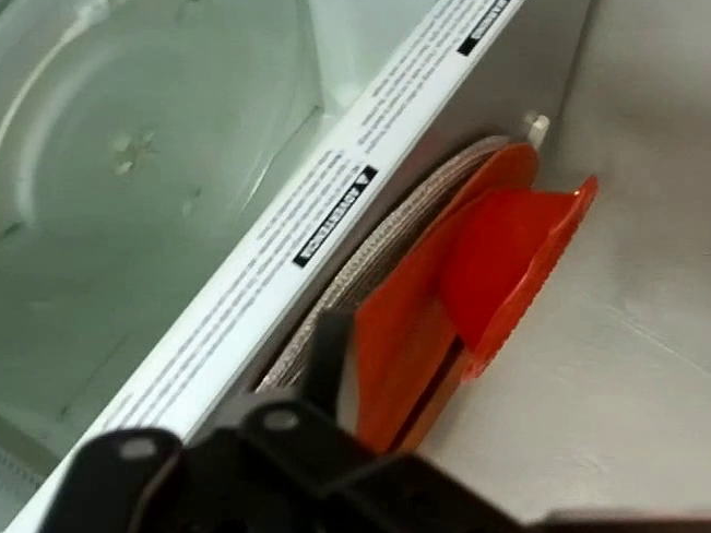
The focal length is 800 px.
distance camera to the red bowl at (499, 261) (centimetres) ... 42.1
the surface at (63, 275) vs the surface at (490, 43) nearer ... surface at (490, 43)
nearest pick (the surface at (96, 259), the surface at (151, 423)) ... surface at (151, 423)
